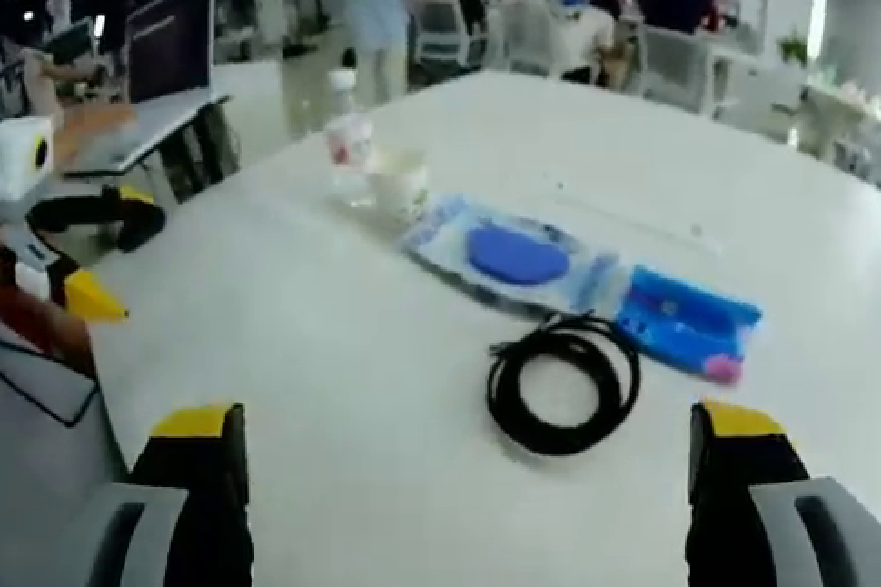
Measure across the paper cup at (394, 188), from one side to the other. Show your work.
Physical span ≈ 6.1 cm
Edges: (371, 188), (427, 188)
Span in the image = 427 − 371 = 56 px
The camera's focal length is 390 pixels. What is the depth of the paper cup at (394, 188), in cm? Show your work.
Depth = focal length × physical span / span in the image = 390 × 6.1 / 56 = 42.5 cm
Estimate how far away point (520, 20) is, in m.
2.353
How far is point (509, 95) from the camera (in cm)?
88.4
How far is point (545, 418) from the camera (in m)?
0.253
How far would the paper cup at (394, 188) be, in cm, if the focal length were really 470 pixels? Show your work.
Depth = focal length × physical span / span in the image = 470 × 6.1 / 56 = 51.2 cm
